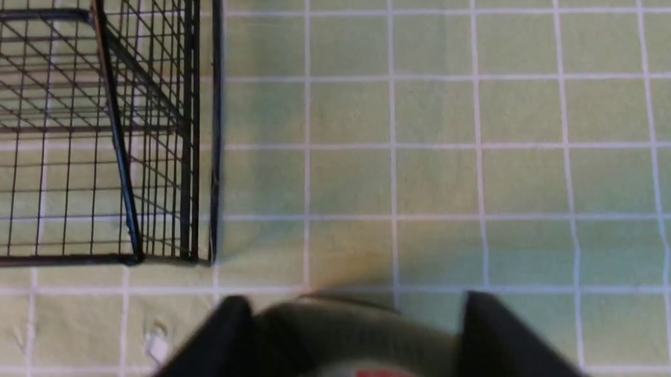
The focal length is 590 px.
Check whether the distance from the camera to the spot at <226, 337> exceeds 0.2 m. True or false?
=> false
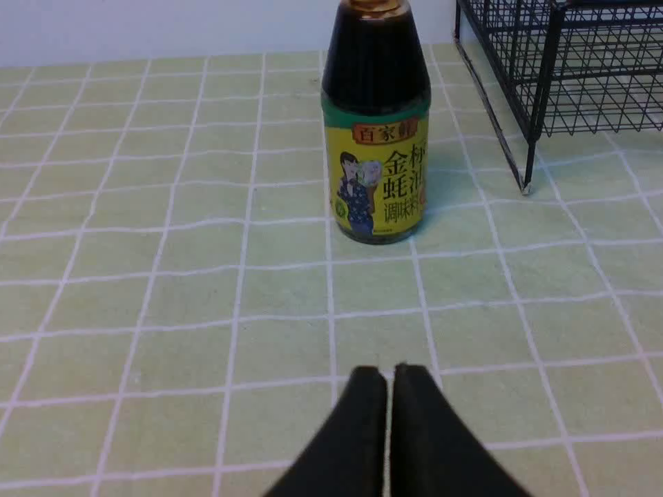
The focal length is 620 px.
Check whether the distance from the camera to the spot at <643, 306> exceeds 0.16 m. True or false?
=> true
